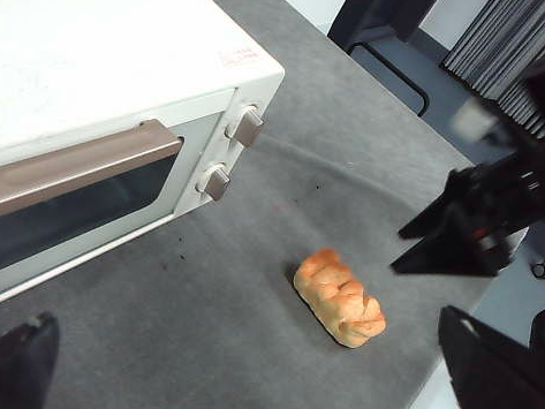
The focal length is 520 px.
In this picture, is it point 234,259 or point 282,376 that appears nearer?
point 282,376

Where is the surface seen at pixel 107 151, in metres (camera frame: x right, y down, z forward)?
(-0.099, -0.032, 0.310)

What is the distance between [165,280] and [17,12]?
26.9cm

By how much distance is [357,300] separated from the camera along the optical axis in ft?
1.753

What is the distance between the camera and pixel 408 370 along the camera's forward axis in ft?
1.890

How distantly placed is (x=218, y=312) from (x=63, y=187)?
0.260 m

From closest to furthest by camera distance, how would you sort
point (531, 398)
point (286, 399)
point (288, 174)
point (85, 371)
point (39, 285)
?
point (531, 398)
point (85, 371)
point (39, 285)
point (286, 399)
point (288, 174)

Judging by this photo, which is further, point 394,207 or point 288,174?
point 394,207

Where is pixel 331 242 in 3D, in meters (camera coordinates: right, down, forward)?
(0.073, 0.048, 0.657)

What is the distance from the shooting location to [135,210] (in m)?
0.449

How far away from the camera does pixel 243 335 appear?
505mm

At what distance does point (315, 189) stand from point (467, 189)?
29.8 cm

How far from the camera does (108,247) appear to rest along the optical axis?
0.465 meters

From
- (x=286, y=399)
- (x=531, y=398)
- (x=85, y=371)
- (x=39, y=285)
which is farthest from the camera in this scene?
(x=286, y=399)

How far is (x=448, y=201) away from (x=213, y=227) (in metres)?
0.254

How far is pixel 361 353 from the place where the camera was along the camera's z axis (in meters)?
0.561

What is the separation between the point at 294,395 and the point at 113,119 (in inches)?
12.21

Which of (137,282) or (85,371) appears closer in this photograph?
(85,371)

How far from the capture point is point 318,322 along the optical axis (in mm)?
561

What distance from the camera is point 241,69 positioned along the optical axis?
0.416 metres

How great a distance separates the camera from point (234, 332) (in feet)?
1.651

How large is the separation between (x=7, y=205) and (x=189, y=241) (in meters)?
0.299

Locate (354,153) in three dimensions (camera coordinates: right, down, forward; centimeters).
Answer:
(12.7, -7.9, 81.6)
